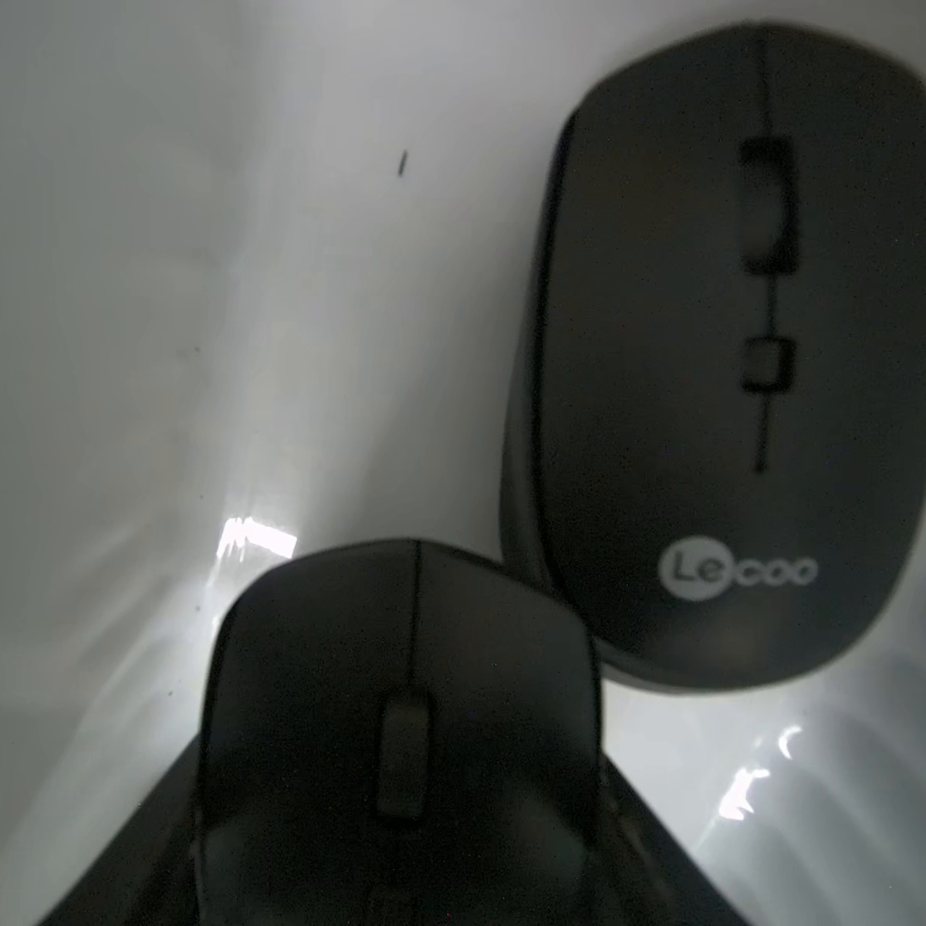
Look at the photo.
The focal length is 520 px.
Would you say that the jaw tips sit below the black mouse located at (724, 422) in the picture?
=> Yes.
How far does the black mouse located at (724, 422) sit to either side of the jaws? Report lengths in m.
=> Close to 0.045 meters to the right.
